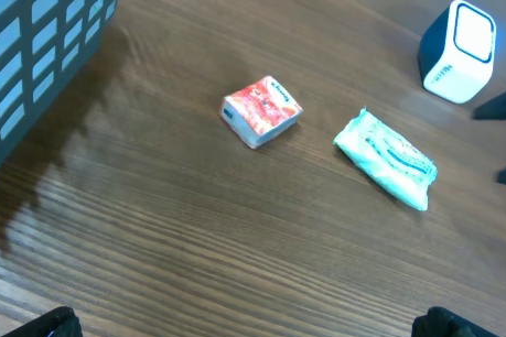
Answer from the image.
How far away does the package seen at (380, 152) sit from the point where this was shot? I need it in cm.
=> 38.6
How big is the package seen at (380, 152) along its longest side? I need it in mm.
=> 111
